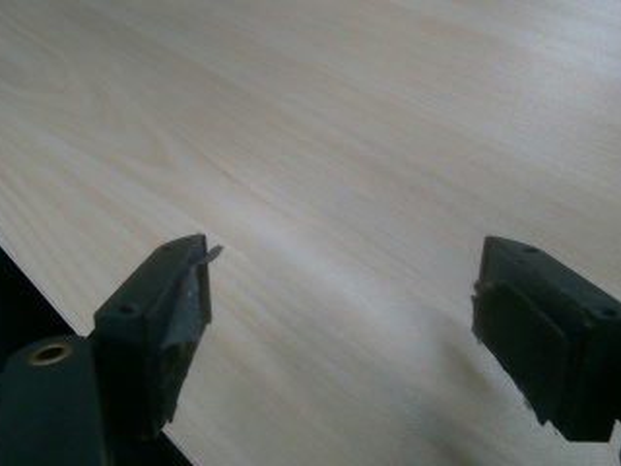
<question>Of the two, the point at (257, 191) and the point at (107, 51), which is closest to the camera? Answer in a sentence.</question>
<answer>Of the point at (107, 51) and the point at (257, 191), the one nearer the lens is the point at (257, 191).</answer>
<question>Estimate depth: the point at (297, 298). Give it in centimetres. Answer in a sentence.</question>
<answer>Relative to the camera, the point at (297, 298) sits at a depth of 13.4 centimetres.</answer>
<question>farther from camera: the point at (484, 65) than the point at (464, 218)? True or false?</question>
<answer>true</answer>
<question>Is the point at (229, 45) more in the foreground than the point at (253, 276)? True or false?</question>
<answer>false</answer>
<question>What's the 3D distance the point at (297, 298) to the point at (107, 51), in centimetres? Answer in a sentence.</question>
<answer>Between the point at (297, 298) and the point at (107, 51), the distance is 16.3 centimetres.</answer>
